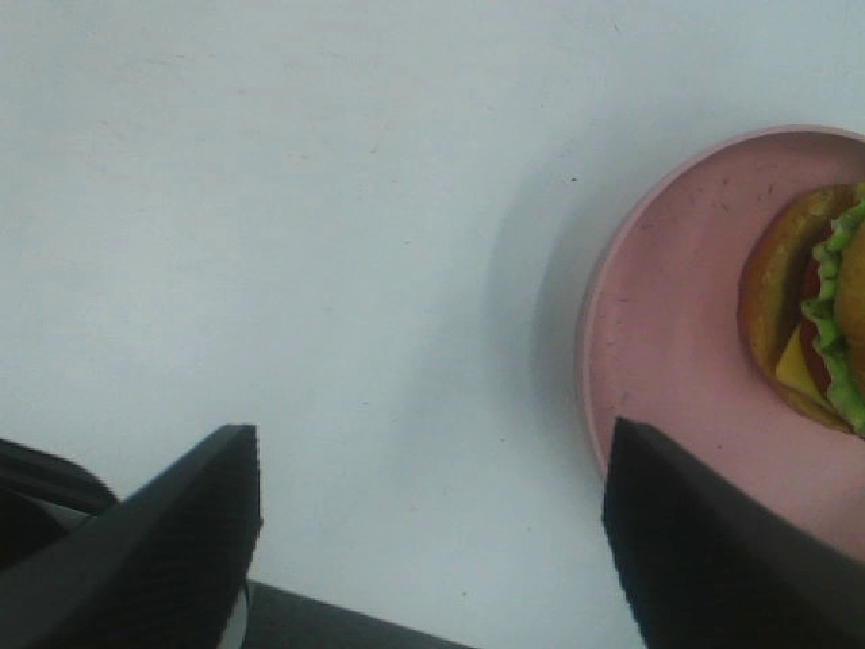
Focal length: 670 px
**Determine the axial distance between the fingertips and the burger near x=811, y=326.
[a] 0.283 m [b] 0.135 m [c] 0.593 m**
[b] 0.135 m

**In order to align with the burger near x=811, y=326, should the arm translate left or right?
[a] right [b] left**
[a] right

